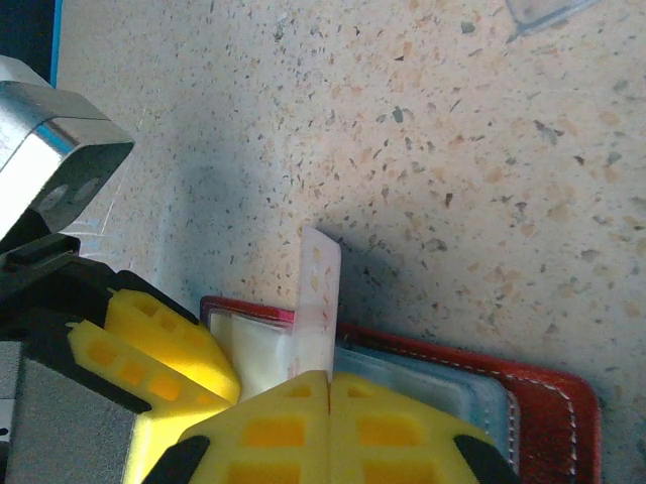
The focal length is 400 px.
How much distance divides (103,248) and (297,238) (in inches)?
9.52

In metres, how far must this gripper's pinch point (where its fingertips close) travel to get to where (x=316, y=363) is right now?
0.010

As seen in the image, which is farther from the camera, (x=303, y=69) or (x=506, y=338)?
(x=303, y=69)

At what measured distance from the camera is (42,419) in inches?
4.34

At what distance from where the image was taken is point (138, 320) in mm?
148

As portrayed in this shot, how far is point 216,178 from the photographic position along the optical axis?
0.605ft

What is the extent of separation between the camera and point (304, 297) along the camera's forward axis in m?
0.126

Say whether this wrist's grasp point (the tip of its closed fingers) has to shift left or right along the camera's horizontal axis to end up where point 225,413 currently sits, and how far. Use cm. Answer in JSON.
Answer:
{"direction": "left", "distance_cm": 1.9}

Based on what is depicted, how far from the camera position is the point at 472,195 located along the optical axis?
94mm

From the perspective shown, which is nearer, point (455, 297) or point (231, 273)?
point (455, 297)

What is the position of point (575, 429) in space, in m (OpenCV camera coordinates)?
(0.049, 0.035, 0.076)

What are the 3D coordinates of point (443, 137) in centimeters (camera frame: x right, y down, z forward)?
(3.0, -2.8, 10.0)

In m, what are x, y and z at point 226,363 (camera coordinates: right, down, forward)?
(-0.040, 0.048, 0.160)

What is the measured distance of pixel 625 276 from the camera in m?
0.073

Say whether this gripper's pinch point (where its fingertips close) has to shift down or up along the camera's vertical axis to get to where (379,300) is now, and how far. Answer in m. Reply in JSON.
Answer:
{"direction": "up", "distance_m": 0.019}

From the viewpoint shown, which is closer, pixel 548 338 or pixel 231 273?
pixel 548 338

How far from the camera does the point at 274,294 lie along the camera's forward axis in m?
0.150

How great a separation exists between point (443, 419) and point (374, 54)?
0.100 m

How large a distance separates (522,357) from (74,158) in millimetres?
119

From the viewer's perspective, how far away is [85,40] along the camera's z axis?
1.225ft

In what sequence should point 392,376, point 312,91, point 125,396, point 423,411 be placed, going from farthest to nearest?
point 312,91 > point 125,396 > point 392,376 > point 423,411

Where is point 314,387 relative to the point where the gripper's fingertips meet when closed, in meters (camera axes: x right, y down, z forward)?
(-0.003, -0.005, -0.012)

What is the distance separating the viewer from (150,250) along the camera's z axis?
24.1cm

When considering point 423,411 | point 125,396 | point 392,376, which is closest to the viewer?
point 423,411

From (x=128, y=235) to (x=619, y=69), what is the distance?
0.277m

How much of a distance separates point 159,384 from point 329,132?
0.325 ft
